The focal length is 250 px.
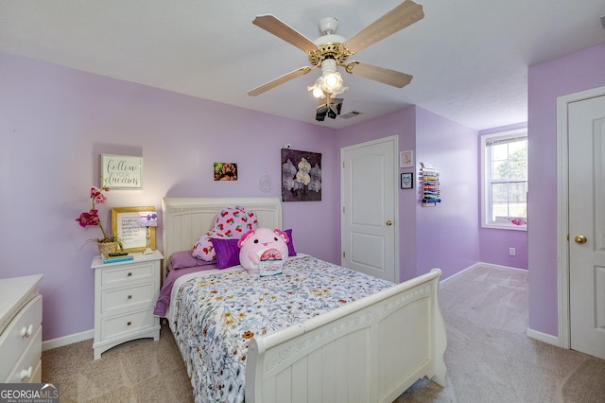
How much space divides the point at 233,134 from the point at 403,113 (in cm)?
220

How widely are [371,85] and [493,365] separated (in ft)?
8.79

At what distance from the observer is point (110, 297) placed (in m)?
2.11

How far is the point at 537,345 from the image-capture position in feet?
7.32

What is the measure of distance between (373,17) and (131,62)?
6.55 ft

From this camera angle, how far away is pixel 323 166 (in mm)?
4141

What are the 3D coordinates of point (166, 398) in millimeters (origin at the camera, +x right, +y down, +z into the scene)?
(-893, 1297, 1669)

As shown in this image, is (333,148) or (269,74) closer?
(269,74)

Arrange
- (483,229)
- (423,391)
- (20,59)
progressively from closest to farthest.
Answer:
(423,391) < (20,59) < (483,229)

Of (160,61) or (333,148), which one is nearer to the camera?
(160,61)

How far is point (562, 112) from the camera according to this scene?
216cm

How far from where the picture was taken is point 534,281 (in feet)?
7.71

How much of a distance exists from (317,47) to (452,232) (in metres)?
3.55

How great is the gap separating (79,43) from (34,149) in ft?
3.22

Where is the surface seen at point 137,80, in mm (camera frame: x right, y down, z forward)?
(-1635, -1194, 2514)

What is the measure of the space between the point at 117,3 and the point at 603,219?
379 cm

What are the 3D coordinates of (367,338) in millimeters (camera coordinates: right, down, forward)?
(348, 734, 1363)

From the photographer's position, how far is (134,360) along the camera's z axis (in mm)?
2055

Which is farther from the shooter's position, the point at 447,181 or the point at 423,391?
the point at 447,181

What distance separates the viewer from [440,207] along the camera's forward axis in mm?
3621

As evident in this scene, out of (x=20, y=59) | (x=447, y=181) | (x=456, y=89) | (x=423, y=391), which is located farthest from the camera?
(x=447, y=181)

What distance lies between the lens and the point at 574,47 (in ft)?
6.63

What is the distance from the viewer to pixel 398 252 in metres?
3.36
